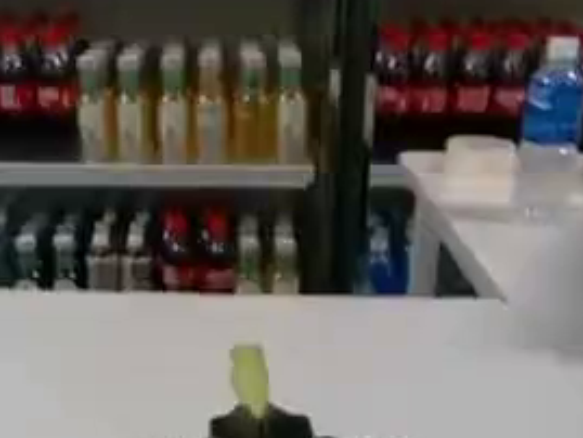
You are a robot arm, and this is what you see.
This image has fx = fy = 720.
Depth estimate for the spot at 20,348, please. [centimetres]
52.6 centimetres
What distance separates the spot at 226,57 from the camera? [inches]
53.1 inches
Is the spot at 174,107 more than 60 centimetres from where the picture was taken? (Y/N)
Y
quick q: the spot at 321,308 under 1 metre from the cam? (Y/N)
Y
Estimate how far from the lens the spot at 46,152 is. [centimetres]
132.8 centimetres
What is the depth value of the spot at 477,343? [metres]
0.569 metres
